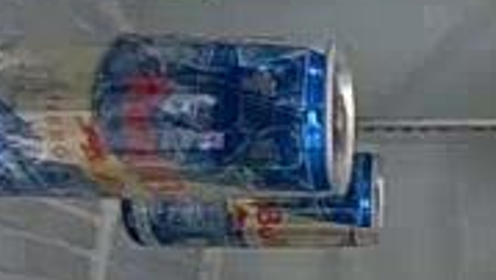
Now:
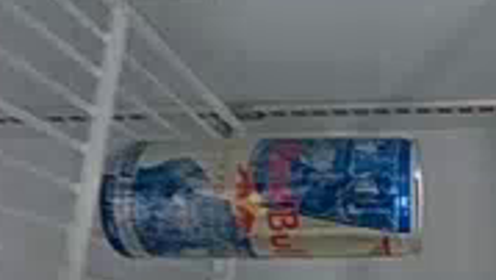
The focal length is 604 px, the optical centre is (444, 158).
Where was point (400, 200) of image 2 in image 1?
[363, 202]
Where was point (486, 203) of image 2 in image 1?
[443, 209]
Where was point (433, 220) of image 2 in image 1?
[393, 219]
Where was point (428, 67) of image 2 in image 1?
[392, 93]
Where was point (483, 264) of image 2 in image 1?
[439, 261]
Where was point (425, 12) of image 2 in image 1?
[388, 50]
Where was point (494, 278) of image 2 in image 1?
[448, 273]
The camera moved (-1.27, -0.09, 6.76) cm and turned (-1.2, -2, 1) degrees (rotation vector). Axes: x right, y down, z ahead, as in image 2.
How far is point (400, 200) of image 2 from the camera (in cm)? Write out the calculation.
In image 1: (363, 202)
Lens distortion: small
Corrected for the turn = (363, 202) rotated by (1.2, 2, -1) degrees = (385, 190)
Shift in x = 385 - 400 = -15 px
Pixels from centre = 385 - 444 = -59 px
Depth = (focal length · move right - pixels from centre · move ahead) / shift = (604 · (-1.27) - (-59) · 6.76) / (-15) = (-767.08 - (-398.84)) / (-15) = -368.24 / (-15) = 24.5 cm
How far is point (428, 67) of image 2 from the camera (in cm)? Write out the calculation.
In image 1: (392, 93)
Lens distortion: small
Corrected for the turn = (392, 93) rotated by (1.2, 2, -1) degrees = (412, 81)
Shift in x = 412 - 428 = -16 px
Pixels from centre = 412 - 444 = -32 px
Depth = (focal length · move right - pixels from centre · move ahead) / shift = (604 · (-1.27) - (-32) · 6.76) / (-16) = (-767.08 - (-216.32)) / (-16) = -550.76 / (-16) = 34.4 cm
